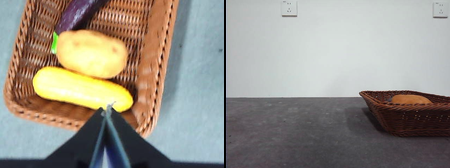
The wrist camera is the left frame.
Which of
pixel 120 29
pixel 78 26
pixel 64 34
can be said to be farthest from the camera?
pixel 120 29

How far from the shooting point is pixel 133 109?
1.068 feet

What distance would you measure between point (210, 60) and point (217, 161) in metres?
0.132

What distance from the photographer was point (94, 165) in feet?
0.284

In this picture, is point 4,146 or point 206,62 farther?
point 4,146

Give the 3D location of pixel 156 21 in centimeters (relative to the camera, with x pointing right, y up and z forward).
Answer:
(5.8, 8.1, 31.8)

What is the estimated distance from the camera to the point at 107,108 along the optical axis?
125mm

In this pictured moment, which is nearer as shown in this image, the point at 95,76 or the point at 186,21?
the point at 95,76

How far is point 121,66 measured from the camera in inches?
12.23

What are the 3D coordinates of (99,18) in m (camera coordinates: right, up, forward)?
(-0.018, 0.096, 0.355)

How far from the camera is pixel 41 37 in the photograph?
33.9cm

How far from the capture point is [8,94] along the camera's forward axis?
12.10 inches

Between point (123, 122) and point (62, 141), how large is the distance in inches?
10.52

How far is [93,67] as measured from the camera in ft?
0.976

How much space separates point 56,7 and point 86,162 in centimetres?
31.6

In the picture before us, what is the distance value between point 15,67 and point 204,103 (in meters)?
0.253

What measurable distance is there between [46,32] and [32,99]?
3.75 inches

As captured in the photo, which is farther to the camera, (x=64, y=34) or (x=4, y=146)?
(x=4, y=146)

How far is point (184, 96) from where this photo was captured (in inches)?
13.51

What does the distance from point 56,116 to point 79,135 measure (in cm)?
20.6

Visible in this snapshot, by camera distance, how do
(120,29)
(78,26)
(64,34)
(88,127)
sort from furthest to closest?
(120,29) > (78,26) > (64,34) > (88,127)

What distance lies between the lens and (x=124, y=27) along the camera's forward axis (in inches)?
13.82

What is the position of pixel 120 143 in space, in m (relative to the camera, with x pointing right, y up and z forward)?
(0.003, -0.021, 0.091)
